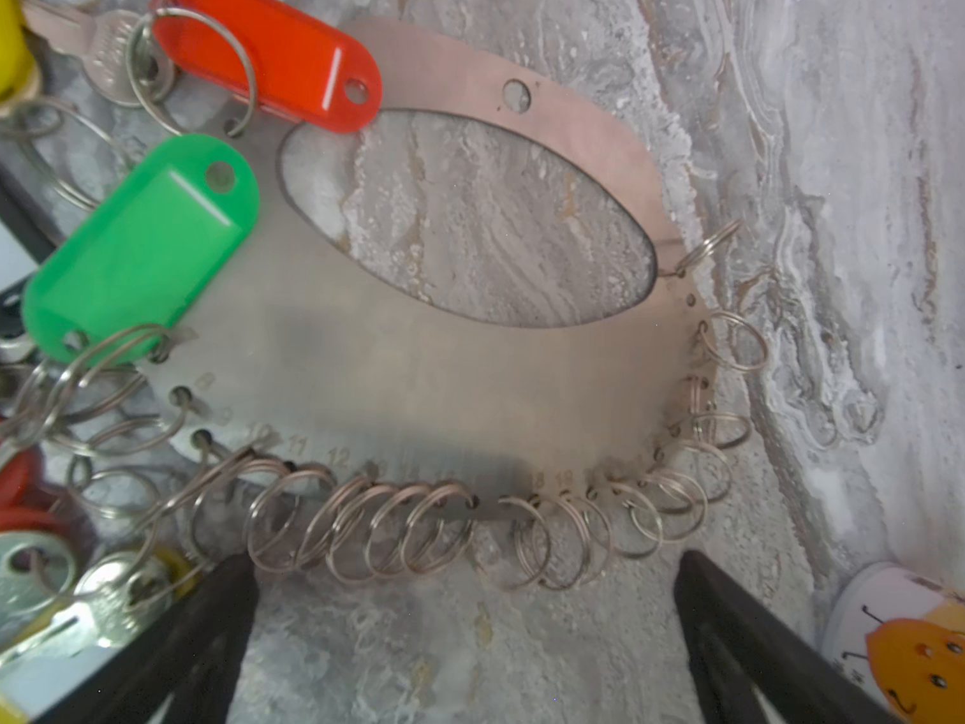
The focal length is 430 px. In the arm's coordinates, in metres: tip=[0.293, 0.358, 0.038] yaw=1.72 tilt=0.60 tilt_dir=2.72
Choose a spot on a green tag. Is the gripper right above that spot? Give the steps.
Green tag: pixel (154, 243)
Spot straight below the gripper: (426, 533)
Offset right in the picture: about -0.059 m
Offset up in the picture: about 0.065 m
Picture right, in the arm's axes = (cos(yaw), sin(yaw)) = (cos(1.72), sin(1.72)) = (-0.149, 0.989)
Picture up, in the arm's axes = (-sin(yaw), cos(yaw)) = (-0.989, -0.149)
Move = offset right * picture right + offset up * picture up = -0.059 * (-0.149, 0.989) + 0.065 * (-0.989, -0.149) = (-0.055, -0.068) m
New position = tip + move = (0.293, 0.358) + (-0.055, -0.068) = (0.238, 0.290) m
Distance to move = sqrt((-0.055)^2 + (-0.068)^2) = 0.087 m
Lined up (within 0.02 m)? 0.087 >= 0.02, so no
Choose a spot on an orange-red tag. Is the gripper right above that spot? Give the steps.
Orange-red tag: pixel (315, 68)
Spot straight below the gripper: (426, 533)
Offset right in the picture: about -0.030 m
Offset up in the picture: about 0.106 m
Picture right, in the arm's axes = (cos(yaw), sin(yaw)) = (cos(1.72), sin(1.72)) = (-0.149, 0.989)
Picture up, in the arm's axes = (-sin(yaw), cos(yaw)) = (-0.989, -0.149)
Move = offset right * picture right + offset up * picture up = -0.030 * (-0.149, 0.989) + 0.106 * (-0.989, -0.149) = (-0.100, -0.045) m
New position = tip + move = (0.293, 0.358) + (-0.100, -0.045) = (0.193, 0.313) m
Distance to move = sqrt((-0.100)^2 + (-0.045)^2) = 0.110 m
Lined up (within 0.02 m)? 0.110 >= 0.02, so no
